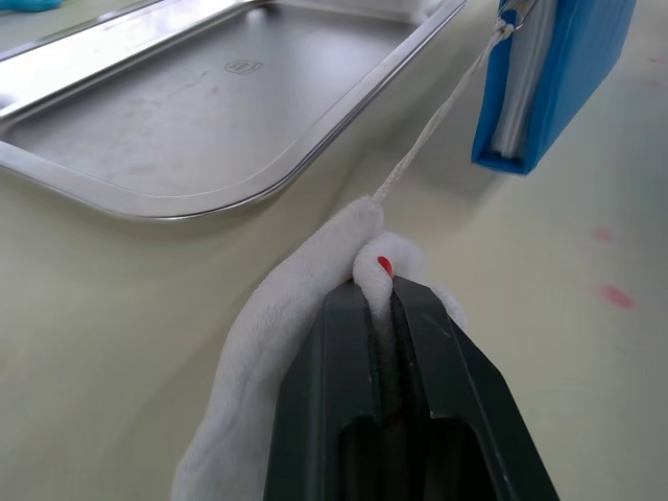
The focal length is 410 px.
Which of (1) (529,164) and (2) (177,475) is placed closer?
(2) (177,475)

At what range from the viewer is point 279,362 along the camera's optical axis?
8.0 cm

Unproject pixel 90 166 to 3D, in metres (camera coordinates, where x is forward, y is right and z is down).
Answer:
(0.200, -0.120, -0.041)

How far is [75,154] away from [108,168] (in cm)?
2.7

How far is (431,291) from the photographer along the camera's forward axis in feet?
0.270

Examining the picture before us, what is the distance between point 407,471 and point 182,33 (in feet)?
1.096

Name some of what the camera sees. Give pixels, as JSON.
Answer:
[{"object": "cord", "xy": [438, 120]}]

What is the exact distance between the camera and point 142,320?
0.434 feet

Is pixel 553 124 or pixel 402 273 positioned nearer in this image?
pixel 402 273

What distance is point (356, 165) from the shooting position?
188 mm

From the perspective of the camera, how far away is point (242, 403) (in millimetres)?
76

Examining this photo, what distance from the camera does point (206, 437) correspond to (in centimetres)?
7.4

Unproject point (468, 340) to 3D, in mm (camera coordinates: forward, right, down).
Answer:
(69, 22, 15)

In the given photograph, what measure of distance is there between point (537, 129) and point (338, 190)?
8.0 centimetres

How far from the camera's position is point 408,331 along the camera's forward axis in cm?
7.1

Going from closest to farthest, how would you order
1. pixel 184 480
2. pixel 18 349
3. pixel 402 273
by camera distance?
pixel 184 480 → pixel 402 273 → pixel 18 349

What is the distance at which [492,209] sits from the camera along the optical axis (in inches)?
6.83

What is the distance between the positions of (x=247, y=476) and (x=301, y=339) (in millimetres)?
26
